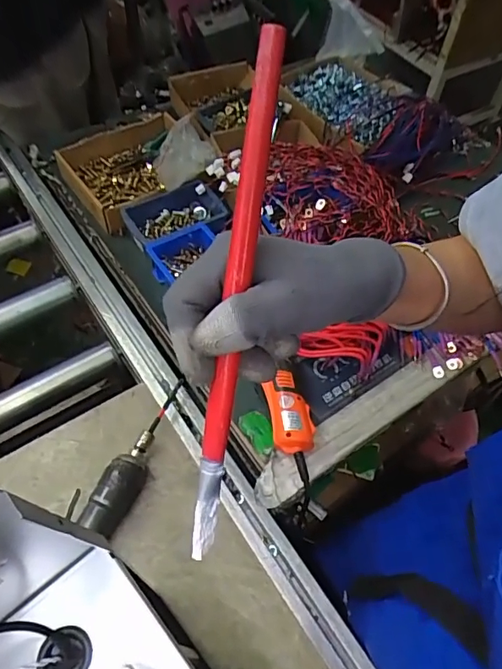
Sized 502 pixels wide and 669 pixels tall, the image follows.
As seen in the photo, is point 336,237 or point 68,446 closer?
point 68,446

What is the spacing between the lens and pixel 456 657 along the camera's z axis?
35.1cm

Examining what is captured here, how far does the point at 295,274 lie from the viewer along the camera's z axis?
0.25 metres

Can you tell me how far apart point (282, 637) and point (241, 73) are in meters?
1.00

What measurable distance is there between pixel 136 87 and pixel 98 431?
7.148ft

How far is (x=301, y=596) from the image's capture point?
527mm

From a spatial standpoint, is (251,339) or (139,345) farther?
(139,345)

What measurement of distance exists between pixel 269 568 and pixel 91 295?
1.531 ft

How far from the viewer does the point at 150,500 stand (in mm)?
570

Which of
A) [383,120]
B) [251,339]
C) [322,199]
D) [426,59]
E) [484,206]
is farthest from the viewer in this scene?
[426,59]

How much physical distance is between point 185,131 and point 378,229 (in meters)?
0.36

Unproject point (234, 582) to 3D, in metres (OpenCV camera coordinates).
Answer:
(-0.018, 0.268, 0.527)

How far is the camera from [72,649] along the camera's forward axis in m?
0.28

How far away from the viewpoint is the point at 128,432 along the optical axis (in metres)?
0.61

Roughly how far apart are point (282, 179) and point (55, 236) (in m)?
0.38

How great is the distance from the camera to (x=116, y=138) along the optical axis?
0.89 meters

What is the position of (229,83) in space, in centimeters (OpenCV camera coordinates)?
(-4.7, -55.0, 106.8)

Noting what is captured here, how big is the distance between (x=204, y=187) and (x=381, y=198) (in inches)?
10.72

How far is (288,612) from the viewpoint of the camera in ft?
1.68

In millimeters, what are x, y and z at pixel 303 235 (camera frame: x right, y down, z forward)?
(74, -140, 686)

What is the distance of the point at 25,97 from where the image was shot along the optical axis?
37.45 inches

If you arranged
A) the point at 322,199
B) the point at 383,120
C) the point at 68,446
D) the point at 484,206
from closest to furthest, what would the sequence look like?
the point at 484,206
the point at 68,446
the point at 322,199
the point at 383,120

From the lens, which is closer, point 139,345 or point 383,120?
point 139,345
